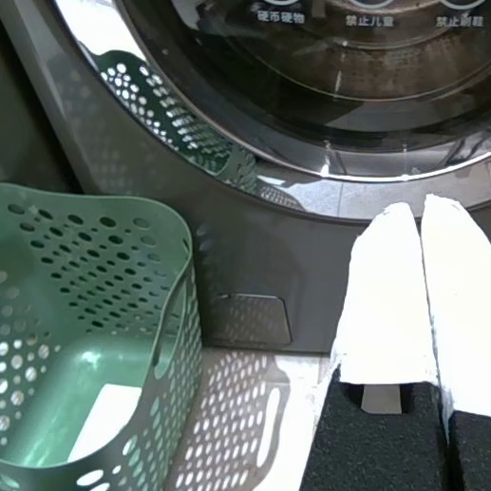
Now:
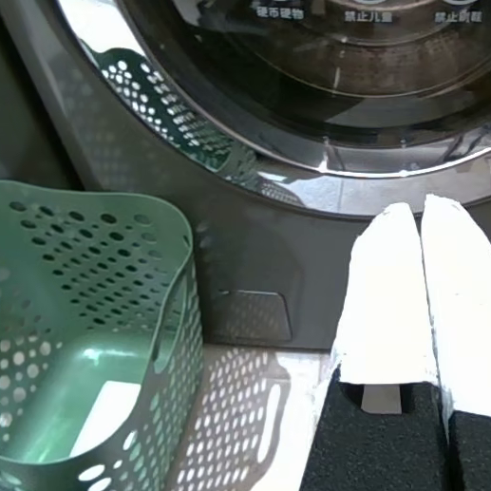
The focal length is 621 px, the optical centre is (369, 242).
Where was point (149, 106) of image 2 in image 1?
[148, 109]
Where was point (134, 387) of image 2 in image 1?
[133, 392]
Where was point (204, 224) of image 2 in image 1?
[203, 228]
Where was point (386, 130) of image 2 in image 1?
[387, 134]
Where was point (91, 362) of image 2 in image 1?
[90, 365]
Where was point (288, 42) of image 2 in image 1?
[288, 45]
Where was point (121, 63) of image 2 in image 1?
[120, 66]
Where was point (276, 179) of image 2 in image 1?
[275, 182]
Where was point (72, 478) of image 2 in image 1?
[71, 482]
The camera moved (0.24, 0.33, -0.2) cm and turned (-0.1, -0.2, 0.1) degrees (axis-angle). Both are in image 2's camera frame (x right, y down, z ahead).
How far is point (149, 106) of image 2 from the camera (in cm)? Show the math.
Same point in image 1: (148, 109)
Lens distortion: small
With the camera's turn undone = (148, 109) rotated by (0.1, 0.2, -0.1) degrees = (150, 108)
Parallax in y = 108 − 106 = 2 px, too small to triangulate
Depth ≈ 57.6 cm
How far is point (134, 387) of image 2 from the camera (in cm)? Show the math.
Same point in image 1: (133, 392)
Lens distortion: small
With the camera's turn undone = (133, 392) rotated by (0.1, 0.2, -0.1) degrees = (136, 391)
Parallax in y = 391 − 387 = 4 px, too small to triangulate
Depth ≈ 84.2 cm
